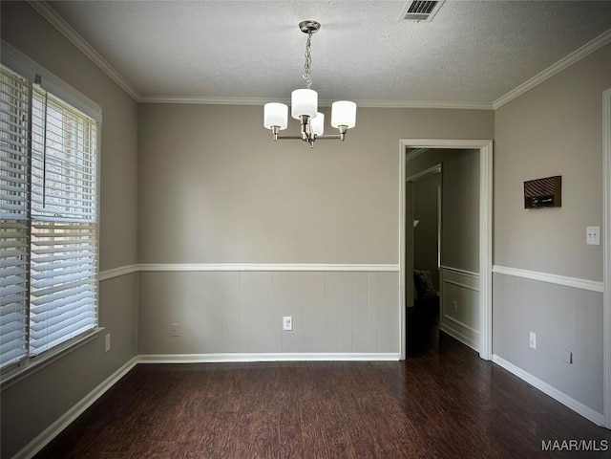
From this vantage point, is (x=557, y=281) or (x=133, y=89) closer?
(x=557, y=281)

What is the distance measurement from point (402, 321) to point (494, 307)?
889 mm

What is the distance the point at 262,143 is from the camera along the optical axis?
3742 millimetres

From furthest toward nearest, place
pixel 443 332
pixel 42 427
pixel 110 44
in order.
pixel 443 332 > pixel 110 44 > pixel 42 427

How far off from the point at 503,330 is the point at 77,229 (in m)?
3.63

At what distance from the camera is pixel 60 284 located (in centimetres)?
244

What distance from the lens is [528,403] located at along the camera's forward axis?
285cm

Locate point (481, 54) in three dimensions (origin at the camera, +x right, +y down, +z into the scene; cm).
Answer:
(124, -123, 273)

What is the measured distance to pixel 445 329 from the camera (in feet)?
15.8

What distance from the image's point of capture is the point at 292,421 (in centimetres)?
256

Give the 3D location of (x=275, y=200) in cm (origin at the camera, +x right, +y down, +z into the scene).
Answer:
(-29, -28, 375)

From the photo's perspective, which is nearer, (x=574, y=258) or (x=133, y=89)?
(x=574, y=258)

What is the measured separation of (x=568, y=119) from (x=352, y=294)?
224cm

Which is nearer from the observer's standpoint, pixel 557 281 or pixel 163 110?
pixel 557 281

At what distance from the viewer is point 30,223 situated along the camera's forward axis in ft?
7.01

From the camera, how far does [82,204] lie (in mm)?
2723

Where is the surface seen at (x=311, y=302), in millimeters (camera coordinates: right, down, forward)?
(60, 703, 3750)

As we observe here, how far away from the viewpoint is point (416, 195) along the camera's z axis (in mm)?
7438

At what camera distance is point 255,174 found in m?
3.75

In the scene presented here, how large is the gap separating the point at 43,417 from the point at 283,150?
8.88 feet

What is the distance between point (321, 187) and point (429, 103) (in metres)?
1.32

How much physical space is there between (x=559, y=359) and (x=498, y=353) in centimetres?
84

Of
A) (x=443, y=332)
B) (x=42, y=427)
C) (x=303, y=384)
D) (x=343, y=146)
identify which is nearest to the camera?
(x=42, y=427)
